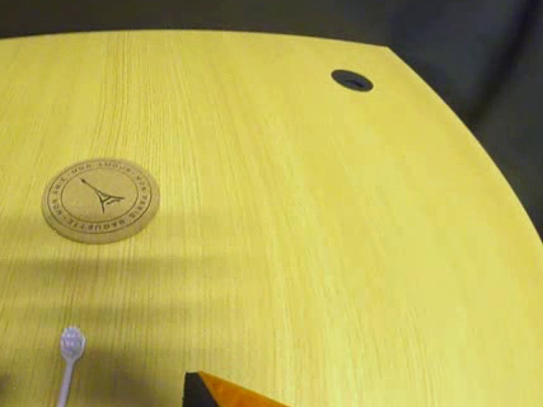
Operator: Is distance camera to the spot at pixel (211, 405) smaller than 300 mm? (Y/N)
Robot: Y.
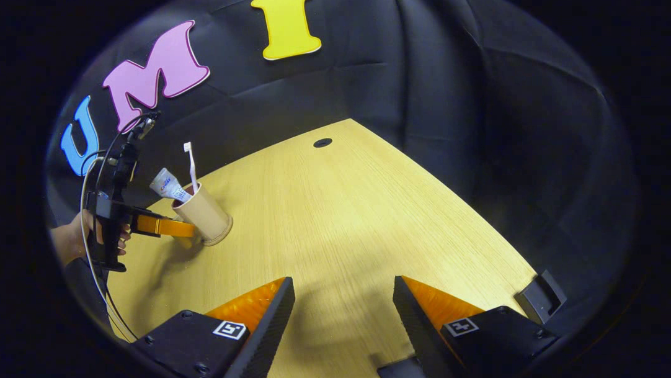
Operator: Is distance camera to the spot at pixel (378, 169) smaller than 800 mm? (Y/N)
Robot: Y.
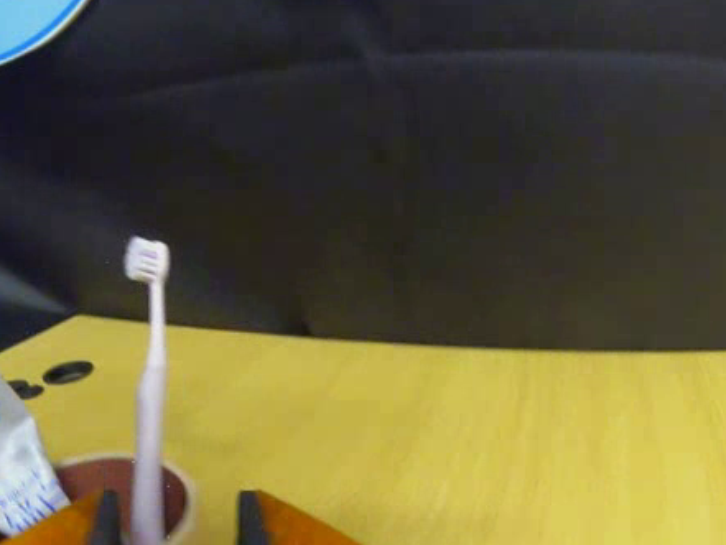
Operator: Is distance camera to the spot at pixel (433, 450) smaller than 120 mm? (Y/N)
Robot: N.
